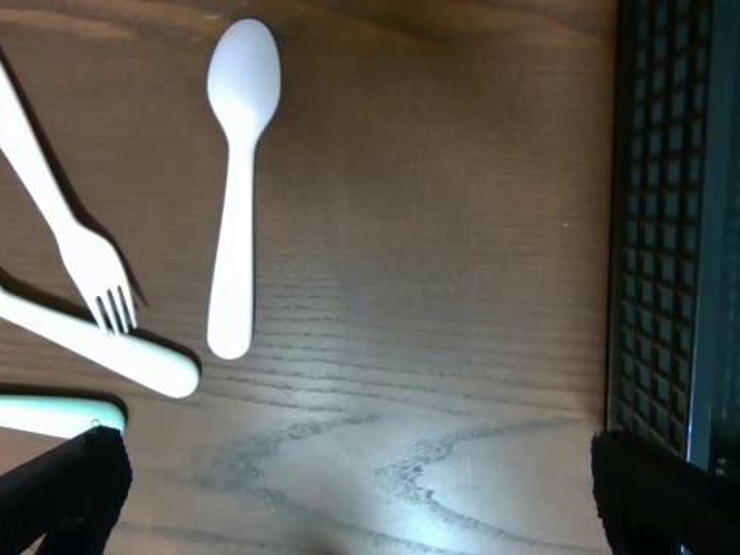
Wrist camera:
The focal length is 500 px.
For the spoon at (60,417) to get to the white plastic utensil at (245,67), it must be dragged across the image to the right.
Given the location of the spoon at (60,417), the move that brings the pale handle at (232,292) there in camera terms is 9 cm left, 6 cm down and 1 cm forward.
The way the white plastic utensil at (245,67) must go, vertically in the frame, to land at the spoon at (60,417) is down.
